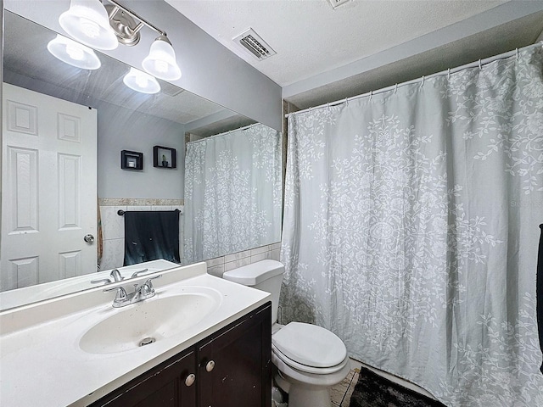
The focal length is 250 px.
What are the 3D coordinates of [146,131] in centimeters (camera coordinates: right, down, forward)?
(-64, -37, 125)

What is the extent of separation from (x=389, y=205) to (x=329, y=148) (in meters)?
0.61

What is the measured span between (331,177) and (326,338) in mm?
1090

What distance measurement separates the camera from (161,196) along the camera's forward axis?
1310 millimetres

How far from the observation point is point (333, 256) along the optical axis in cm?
187

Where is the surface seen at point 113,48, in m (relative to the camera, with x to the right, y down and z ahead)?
(-0.68, -0.66, 1.05)

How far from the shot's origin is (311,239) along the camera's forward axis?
1962 millimetres

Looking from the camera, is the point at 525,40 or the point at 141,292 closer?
the point at 141,292

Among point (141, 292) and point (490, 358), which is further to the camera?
point (490, 358)

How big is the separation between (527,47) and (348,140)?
3.20 feet

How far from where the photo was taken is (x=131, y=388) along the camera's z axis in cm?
67

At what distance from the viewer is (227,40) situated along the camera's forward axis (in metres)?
1.50

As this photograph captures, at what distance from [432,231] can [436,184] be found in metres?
0.29

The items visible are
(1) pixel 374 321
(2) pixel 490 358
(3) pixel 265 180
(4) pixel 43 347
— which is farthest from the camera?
(3) pixel 265 180

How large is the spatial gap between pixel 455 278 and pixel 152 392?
1.61 meters

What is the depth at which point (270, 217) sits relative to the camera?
6.77 ft

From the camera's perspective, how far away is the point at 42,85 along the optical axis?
941 mm

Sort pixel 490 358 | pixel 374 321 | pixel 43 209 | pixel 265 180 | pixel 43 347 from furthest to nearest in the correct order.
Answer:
pixel 265 180 > pixel 374 321 > pixel 490 358 > pixel 43 209 > pixel 43 347

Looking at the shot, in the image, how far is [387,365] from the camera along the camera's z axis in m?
1.65

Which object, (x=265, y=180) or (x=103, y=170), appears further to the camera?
(x=265, y=180)

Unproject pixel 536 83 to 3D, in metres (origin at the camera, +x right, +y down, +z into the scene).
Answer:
(1.32, -0.60, 1.23)

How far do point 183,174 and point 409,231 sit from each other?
4.72ft

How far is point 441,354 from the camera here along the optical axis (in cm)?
145
